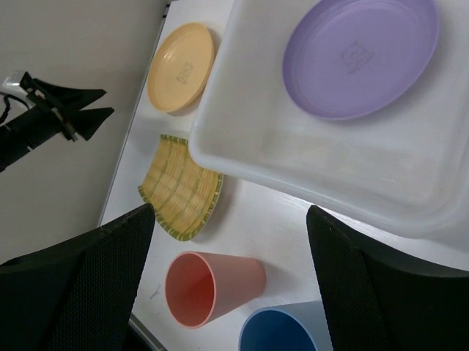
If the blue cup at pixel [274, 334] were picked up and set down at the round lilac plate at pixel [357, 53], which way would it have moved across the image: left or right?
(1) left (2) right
(2) right
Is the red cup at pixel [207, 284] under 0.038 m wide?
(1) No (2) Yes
(1) No
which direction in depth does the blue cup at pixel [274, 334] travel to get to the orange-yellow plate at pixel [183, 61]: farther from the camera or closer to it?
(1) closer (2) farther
(2) farther
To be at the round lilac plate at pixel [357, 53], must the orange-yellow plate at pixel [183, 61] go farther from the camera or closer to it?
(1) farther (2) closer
(2) closer
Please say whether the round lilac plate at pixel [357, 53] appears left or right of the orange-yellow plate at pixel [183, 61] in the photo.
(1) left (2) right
(2) right
